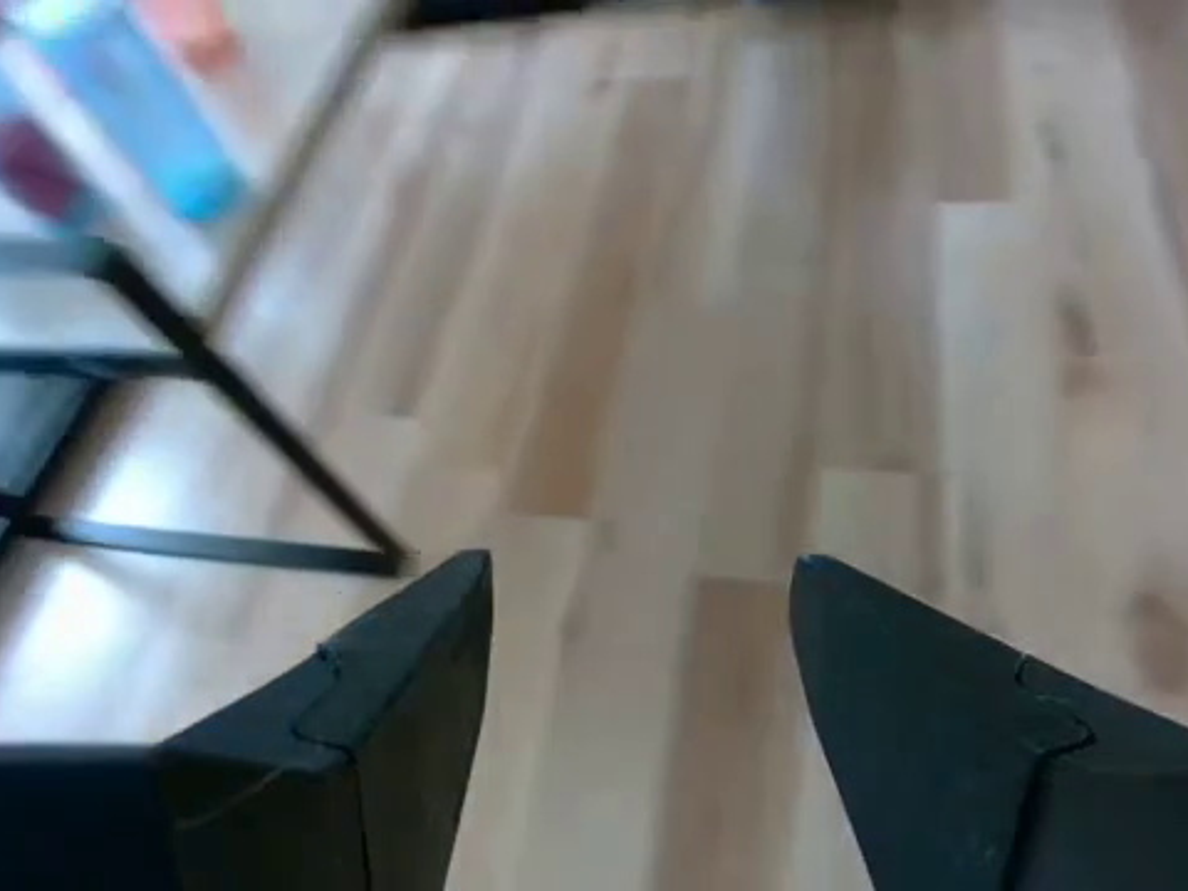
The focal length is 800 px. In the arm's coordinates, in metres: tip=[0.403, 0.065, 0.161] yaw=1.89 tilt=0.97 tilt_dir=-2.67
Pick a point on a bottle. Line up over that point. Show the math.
Bottle: at (97, 48)
Where the gripper would land: (742, 823)
Offset right in the image ≈ -0.127 m
Offset up in the image ≈ 0.145 m
Image right, in the arm's axes = (cos(yaw), sin(yaw)) = (cos(1.89), sin(1.89)) = (-0.314, 0.949)
Image up, in the arm's axes = (-sin(yaw), cos(yaw)) = (-0.949, -0.314)
Move = offset right * image right + offset up * image up = -0.127 * (-0.314, 0.949) + 0.145 * (-0.949, -0.314) = (-0.098, -0.166) m
New position = tip + move = (0.403, 0.065) + (-0.098, -0.166) = (0.305, -0.101) m
Length of the move = sqrt((-0.098)^2 + (-0.166)^2) = 0.193 m
Lined up already (within 0.02 m)? 0.193 >= 0.02, so no
